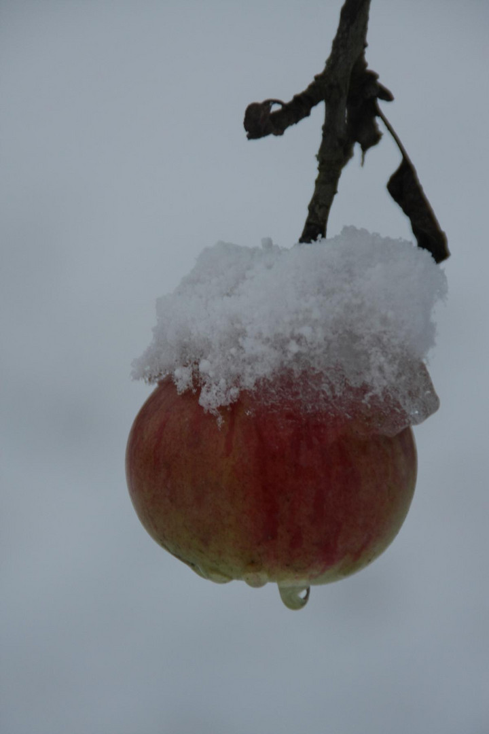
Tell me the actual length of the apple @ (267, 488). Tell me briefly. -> 6.8 cm, roughly.
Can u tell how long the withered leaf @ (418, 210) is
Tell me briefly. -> 2.6 cm or so.
